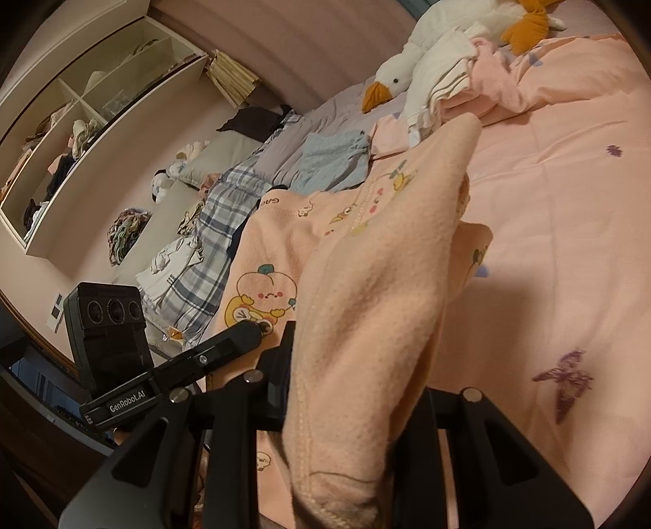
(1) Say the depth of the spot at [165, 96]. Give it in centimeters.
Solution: 109.1cm
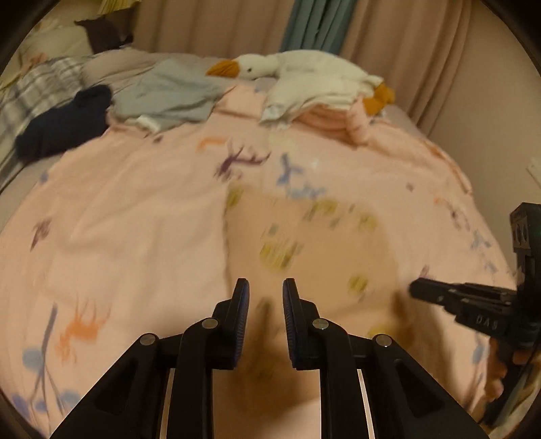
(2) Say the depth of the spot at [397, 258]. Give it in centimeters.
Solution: 27.0cm
